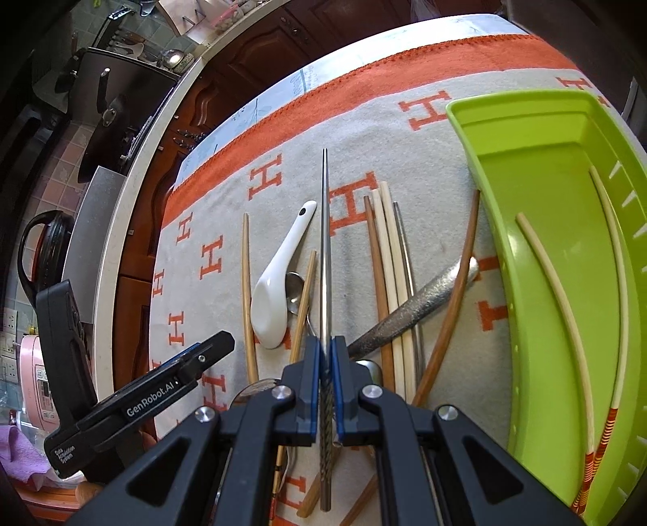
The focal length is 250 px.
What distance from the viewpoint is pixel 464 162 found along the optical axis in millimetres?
134

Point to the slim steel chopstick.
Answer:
(324, 243)

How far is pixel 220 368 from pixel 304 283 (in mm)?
129

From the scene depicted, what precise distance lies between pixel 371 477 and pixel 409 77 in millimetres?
332

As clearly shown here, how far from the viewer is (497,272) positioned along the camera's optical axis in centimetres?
11.4

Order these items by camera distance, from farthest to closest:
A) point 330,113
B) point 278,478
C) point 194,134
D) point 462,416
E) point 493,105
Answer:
point 194,134 → point 330,113 → point 278,478 → point 493,105 → point 462,416

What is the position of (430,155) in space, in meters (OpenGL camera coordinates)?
(0.075, 0.087, -0.148)

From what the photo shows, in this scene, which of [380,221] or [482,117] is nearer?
[482,117]

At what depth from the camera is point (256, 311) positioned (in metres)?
0.184

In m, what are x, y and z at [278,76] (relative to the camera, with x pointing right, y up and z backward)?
(-0.173, 0.768, -0.692)

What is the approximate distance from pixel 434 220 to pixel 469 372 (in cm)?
9.2

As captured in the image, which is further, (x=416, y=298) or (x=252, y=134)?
(x=252, y=134)

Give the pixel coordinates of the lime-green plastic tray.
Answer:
(538, 227)

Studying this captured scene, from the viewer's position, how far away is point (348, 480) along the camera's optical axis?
0.129 metres

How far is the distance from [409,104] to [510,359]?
20.5 centimetres

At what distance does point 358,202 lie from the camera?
0.172 m

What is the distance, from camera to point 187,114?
529mm

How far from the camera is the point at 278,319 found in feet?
0.573

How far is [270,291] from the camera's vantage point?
6.90 inches
